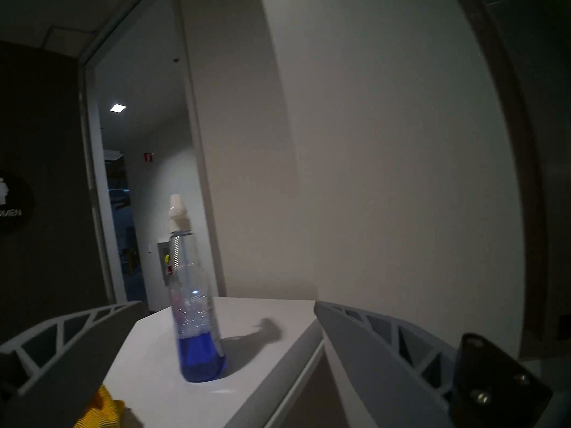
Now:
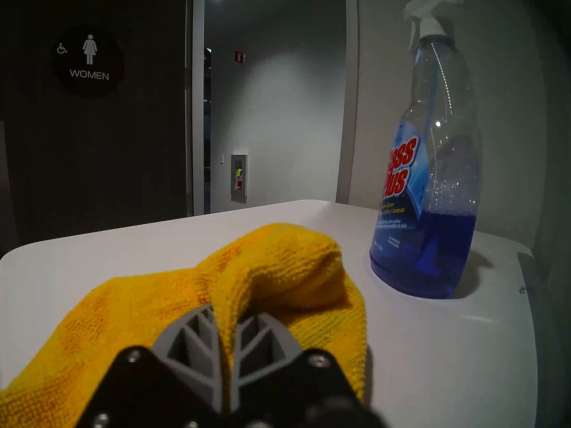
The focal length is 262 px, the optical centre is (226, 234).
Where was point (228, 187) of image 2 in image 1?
[160, 273]
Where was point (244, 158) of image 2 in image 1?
[169, 244]
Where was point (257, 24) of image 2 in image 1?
[158, 128]
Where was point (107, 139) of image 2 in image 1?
[26, 266]
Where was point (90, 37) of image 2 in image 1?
[1, 180]
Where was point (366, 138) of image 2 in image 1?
[224, 242]
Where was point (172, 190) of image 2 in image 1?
[93, 299]
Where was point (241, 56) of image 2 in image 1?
[150, 156]
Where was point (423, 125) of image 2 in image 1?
[174, 288]
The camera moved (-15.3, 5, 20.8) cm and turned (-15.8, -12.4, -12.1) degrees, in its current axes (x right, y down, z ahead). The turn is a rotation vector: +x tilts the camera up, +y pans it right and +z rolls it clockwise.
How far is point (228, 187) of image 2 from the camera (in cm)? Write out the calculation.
Match in image 1: (160, 273)
Lens distortion: small
Corrected for the turn = (160, 273) rotated by (15.8, 12.4, 12.1) degrees = (219, 192)
Disparity in x = 219 - 228 = -9 px, too small to triangulate
Depth ≈ 375.2 cm
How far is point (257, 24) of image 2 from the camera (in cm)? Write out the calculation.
Match in image 1: (158, 128)
Lens distortion: too large to triangulate
Depth ≈ 277.2 cm
